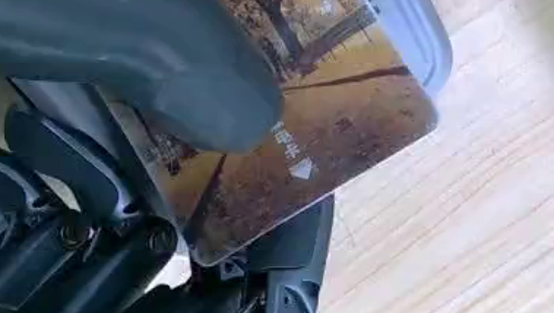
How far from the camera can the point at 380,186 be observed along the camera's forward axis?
7.88 inches

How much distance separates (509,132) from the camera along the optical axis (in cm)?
20.4

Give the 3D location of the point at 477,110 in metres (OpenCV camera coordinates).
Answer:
(0.062, -0.014, 0.198)

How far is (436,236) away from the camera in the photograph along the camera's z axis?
0.213 m

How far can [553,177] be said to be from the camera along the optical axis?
21.5 centimetres

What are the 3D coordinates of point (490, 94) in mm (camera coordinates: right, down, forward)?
(65, -19, 197)

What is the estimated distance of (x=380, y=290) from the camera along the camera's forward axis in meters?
0.217

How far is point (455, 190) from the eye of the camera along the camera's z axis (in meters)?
0.208

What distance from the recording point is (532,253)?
22.6cm

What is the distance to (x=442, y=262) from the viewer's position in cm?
21.9
